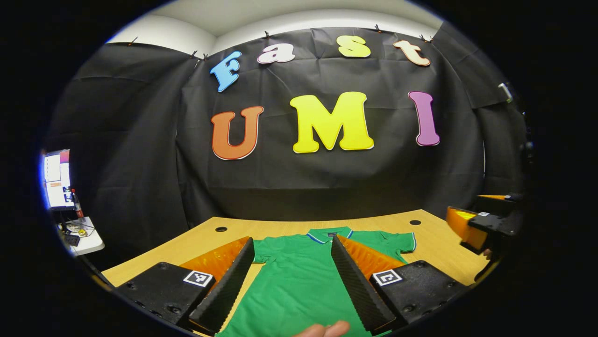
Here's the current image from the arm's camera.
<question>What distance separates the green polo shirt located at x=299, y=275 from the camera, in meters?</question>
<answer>0.279</answer>
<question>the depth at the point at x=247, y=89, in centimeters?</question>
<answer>63.3</answer>
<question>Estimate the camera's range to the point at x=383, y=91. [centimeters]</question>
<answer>50.8</answer>
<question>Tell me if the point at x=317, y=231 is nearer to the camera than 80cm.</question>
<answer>yes</answer>
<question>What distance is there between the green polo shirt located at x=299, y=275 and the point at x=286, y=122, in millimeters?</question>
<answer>635</answer>
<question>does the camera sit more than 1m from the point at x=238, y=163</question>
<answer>no</answer>
